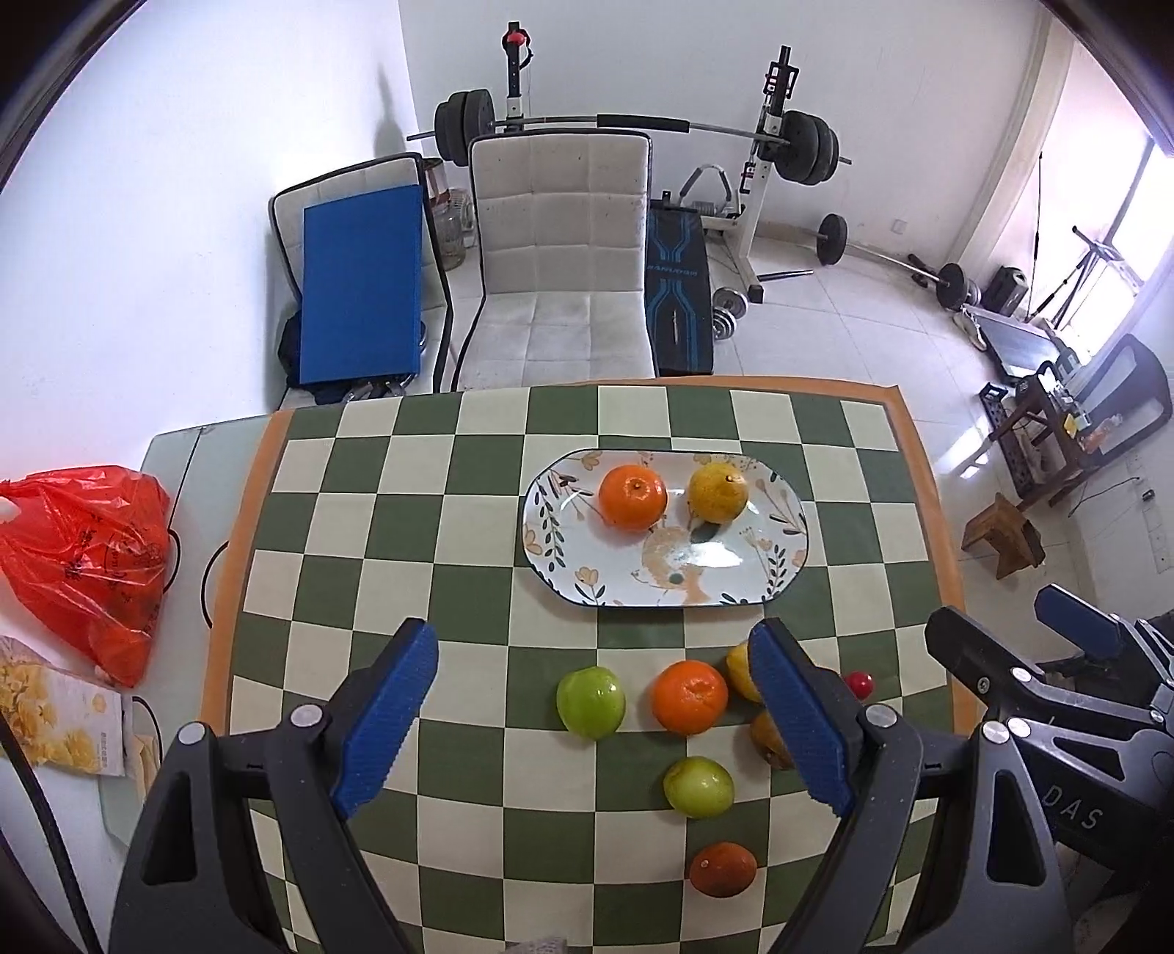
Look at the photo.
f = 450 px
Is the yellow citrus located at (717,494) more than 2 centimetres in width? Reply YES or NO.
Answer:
YES
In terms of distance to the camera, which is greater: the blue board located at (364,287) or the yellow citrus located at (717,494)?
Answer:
The blue board
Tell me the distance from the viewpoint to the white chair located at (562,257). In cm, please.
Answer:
96.4 centimetres
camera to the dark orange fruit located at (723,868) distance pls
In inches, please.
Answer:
9.9 inches
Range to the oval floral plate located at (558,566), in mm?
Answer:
404 millimetres
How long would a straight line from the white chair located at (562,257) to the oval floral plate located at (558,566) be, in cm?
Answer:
84.5 centimetres
